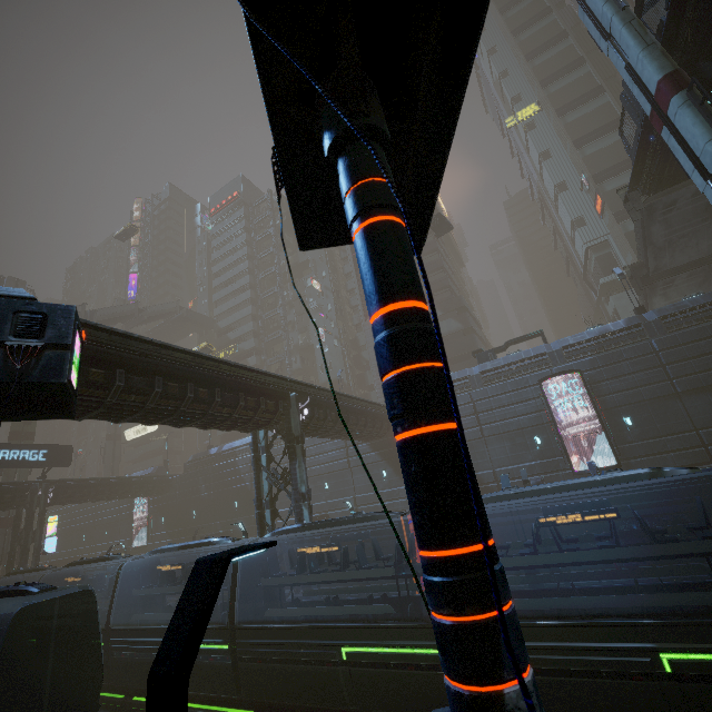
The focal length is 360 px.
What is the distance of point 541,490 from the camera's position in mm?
10461

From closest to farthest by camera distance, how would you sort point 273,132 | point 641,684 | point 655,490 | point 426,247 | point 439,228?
point 273,132 → point 641,684 → point 655,490 → point 439,228 → point 426,247

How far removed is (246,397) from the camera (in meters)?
16.9

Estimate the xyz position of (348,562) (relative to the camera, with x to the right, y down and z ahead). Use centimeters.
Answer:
(-26, 738, 1273)

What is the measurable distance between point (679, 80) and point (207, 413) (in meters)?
23.2

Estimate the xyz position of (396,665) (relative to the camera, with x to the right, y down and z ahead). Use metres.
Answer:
(1.18, 8.98, 10.31)

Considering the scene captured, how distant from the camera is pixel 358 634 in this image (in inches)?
435

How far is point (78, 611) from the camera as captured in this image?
10555 mm

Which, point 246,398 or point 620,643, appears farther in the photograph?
point 246,398

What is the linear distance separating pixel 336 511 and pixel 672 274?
107 ft

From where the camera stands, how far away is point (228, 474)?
39.0 meters

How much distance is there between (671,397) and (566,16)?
6318 centimetres

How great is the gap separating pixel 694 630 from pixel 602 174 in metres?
50.3

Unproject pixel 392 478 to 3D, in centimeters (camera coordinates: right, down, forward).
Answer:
(304, 1034, 2994)

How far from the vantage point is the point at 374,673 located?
1059 cm

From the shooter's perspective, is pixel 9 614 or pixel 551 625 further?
pixel 9 614

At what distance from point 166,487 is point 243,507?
12.0m

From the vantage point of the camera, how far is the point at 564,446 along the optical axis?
23859 mm

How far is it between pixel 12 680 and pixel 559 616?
1402cm

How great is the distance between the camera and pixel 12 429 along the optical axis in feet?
131

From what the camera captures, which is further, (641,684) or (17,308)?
(641,684)

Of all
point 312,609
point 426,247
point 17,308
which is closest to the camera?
point 17,308

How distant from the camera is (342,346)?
168ft
